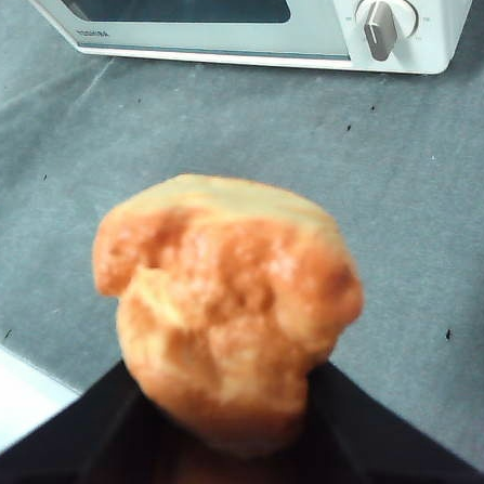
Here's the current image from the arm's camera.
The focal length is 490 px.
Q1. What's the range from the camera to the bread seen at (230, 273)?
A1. roughly 79 mm

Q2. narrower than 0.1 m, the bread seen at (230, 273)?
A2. yes

